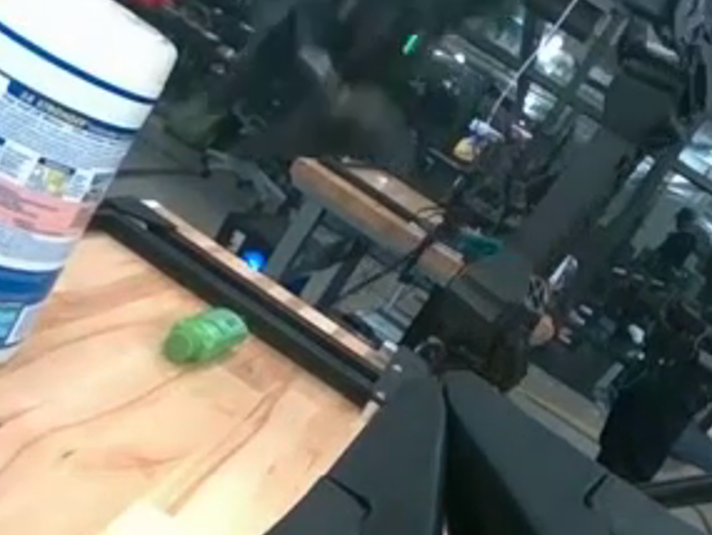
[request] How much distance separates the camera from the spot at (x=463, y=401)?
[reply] The spot at (x=463, y=401) sits about 9.5 cm away.
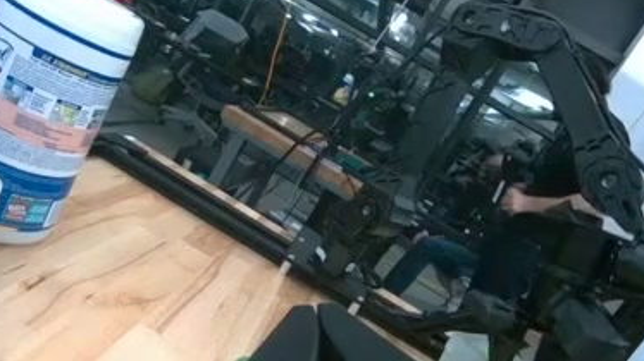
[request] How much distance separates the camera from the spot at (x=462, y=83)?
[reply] The spot at (x=462, y=83) sits about 74.6 cm away.
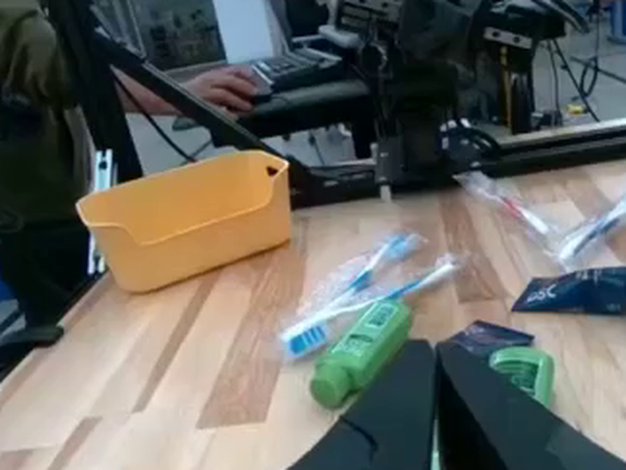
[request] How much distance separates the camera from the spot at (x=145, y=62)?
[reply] The spot at (x=145, y=62) sits about 74.0 cm away.
